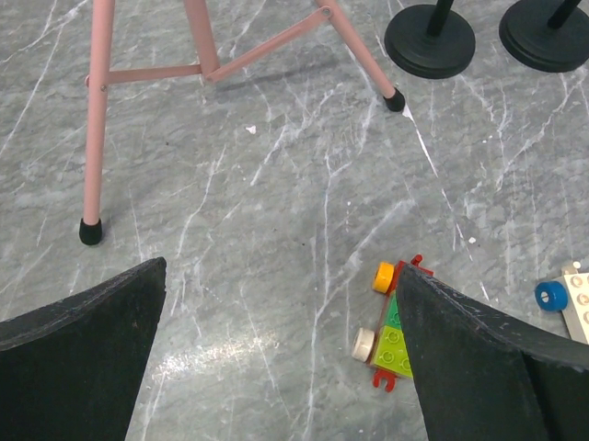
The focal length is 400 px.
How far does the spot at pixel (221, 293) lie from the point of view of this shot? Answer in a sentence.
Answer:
The depth of the spot at pixel (221, 293) is 372 millimetres.
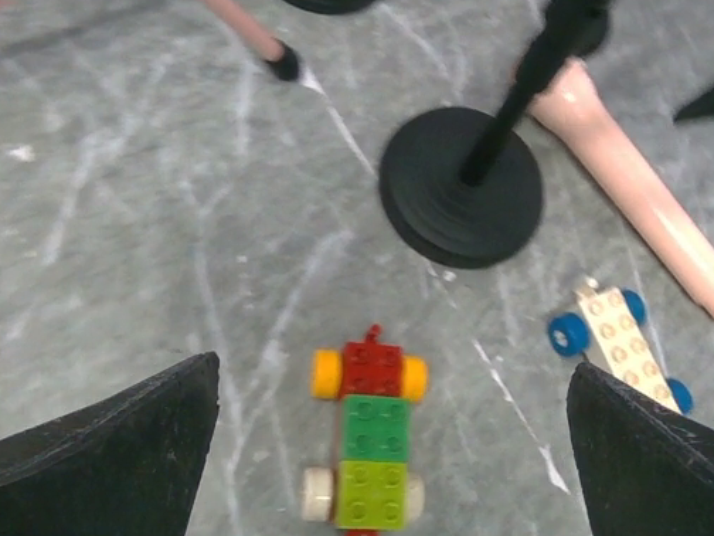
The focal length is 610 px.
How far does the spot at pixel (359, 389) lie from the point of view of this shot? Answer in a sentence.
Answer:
The depth of the spot at pixel (359, 389) is 324 millimetres.
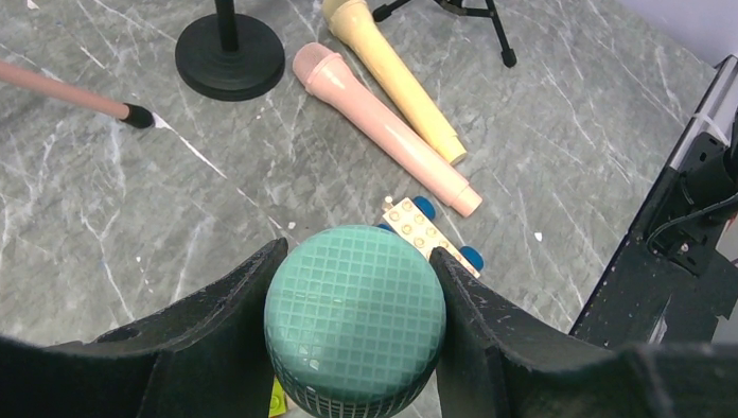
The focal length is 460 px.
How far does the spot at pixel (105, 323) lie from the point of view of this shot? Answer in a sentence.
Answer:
The depth of the spot at pixel (105, 323) is 355 millimetres.
